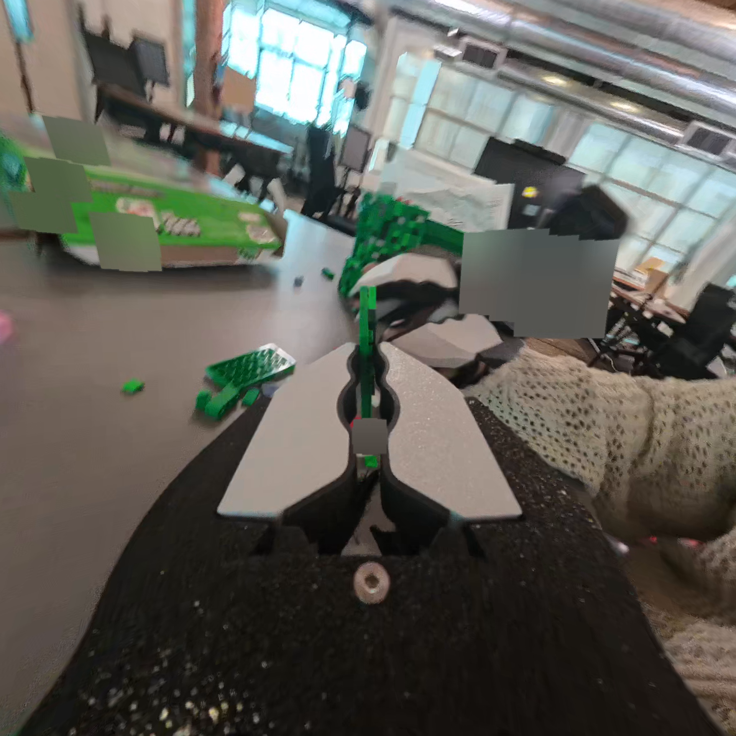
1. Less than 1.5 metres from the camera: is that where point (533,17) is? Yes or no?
no
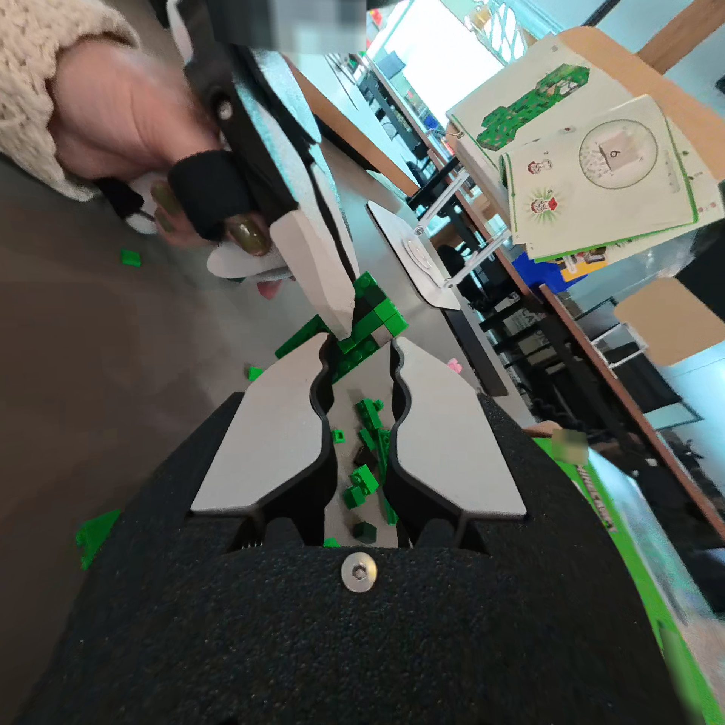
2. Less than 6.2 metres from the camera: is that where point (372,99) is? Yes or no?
yes
